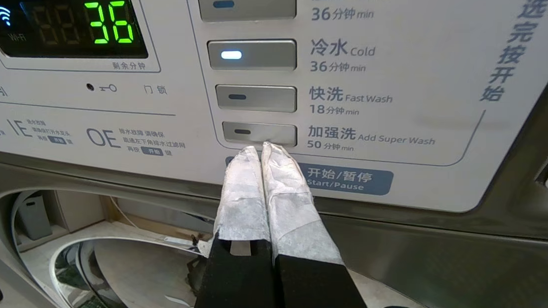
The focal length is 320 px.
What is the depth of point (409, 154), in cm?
11.7
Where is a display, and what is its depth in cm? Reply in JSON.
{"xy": [57, 22], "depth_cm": 12.2}
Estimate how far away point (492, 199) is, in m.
0.121
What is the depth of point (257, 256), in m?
0.082
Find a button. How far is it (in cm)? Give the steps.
Location: (226, 4)
Endpoints: (199, 5), (296, 5)
Apparent size = 296 - 199 = 97 px
Actual size: about 3.0 cm
Depth = focal length * actual size / apparent size = 320 * 3.0 / 97 = 9.9 cm
